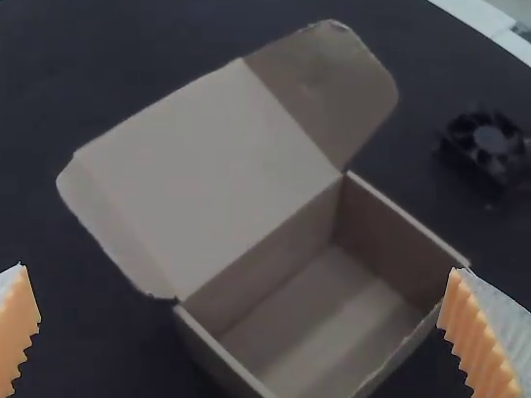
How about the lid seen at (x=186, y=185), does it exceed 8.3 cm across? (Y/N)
Y
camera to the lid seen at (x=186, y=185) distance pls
Around 37.5 cm
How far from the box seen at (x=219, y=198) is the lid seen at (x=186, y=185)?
Around 2.5 cm
